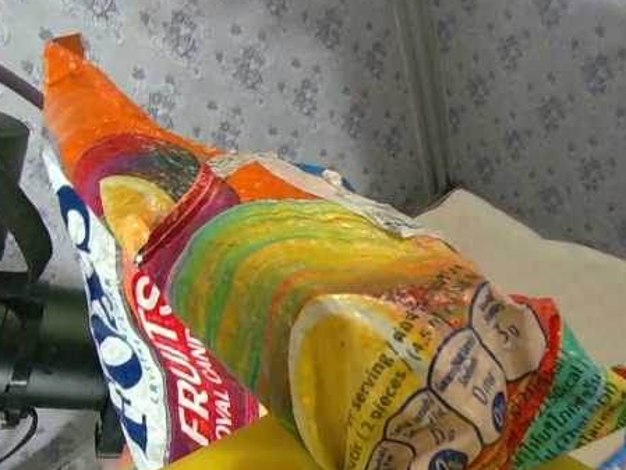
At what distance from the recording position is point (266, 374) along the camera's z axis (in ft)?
0.23

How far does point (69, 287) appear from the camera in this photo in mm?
270

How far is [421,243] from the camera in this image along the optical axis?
77 mm

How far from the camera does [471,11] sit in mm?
635

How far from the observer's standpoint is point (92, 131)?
0.11 metres

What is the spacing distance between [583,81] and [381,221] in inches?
22.49

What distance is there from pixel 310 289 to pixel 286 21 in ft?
2.01

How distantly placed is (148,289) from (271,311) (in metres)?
0.05

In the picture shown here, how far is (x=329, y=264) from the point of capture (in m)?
0.07

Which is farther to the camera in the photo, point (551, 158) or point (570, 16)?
point (551, 158)

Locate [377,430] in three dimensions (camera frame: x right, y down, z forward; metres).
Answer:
(0.007, 0.021, 0.060)

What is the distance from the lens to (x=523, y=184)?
2.385ft

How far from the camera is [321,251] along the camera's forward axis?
0.07 metres

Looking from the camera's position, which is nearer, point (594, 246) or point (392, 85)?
point (594, 246)

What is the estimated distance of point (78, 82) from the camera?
4.73 inches

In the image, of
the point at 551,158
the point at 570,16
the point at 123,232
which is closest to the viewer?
the point at 123,232

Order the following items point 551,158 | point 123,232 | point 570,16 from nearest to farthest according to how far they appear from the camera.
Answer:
point 123,232
point 570,16
point 551,158

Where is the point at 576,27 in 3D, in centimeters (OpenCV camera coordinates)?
(27.0, -21.3, 52.7)

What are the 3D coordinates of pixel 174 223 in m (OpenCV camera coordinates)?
(-0.021, -0.002, 0.087)

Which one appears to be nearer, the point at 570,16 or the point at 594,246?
the point at 570,16

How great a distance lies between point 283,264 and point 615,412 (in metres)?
0.04

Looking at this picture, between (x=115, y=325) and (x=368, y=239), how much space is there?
82 millimetres

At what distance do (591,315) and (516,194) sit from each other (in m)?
0.45
